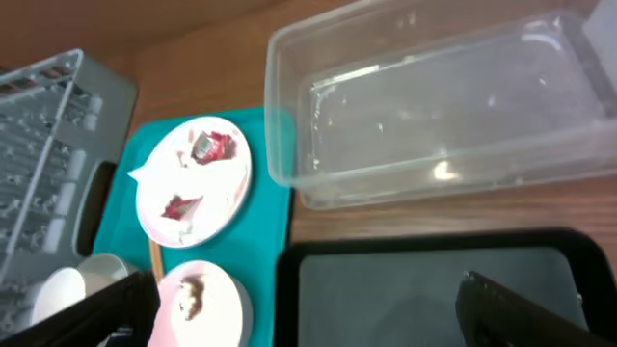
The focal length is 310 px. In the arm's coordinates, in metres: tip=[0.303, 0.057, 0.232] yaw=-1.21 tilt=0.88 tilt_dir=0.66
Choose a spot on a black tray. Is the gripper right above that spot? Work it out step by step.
Black tray: pixel (592, 274)
Going straight down, the gripper lands at: (389, 299)
Gap right in the image ≈ 0.159 m
Gap up in the image ≈ 0.018 m
Image right, in the arm's axes = (cos(yaw), sin(yaw)) = (cos(-1.21), sin(-1.21)) = (0.353, -0.936)
Image up, in the arm's axes = (-sin(yaw), cos(yaw)) = (0.936, 0.353)
Move = gap right × image right + gap up × image up = 0.159 × (0.353, -0.936) + 0.018 × (0.936, 0.353) = (0.073, -0.142) m
Goal = tip + move = (0.303, 0.057) + (0.073, -0.142) = (0.376, -0.085) m
Distance to move = √(0.073² + (-0.142)²) = 0.160 m
Lined up (within 0.02 m)? 0.160 ≥ 0.02, so no
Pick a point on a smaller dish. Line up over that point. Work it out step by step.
Smaller dish: pixel (219, 324)
Going straight down, the gripper lands at: (389, 299)
Gap right in the image ≈ -0.181 m
Gap up in the image ≈ -0.028 m
Image right, in the arm's axes = (cos(yaw), sin(yaw)) = (cos(-1.21), sin(-1.21)) = (0.353, -0.936)
Image up, in the arm's axes = (-sin(yaw), cos(yaw)) = (0.936, 0.353)
Move = gap right × image right + gap up × image up = -0.181 × (0.353, -0.936) + (-0.028) × (0.936, 0.353) = (-0.090, 0.160) m
Goal = tip + move = (0.303, 0.057) + (-0.090, 0.160) = (0.213, 0.217) m
Distance to move = √((-0.090)² + 0.160²) = 0.184 m
Lined up to begin with (within 0.02 m)? 0.184 ≥ 0.02, so no
